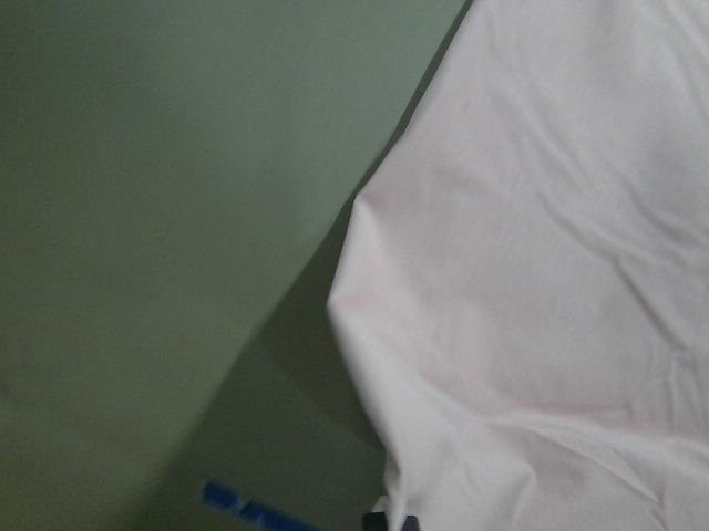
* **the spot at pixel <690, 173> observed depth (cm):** 32.1
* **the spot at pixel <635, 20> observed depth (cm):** 31.5
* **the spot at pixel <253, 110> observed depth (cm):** 27.4
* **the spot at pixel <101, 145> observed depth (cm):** 26.0
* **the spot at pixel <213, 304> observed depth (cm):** 26.9
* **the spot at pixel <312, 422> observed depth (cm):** 27.8
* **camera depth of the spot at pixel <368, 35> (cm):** 28.6
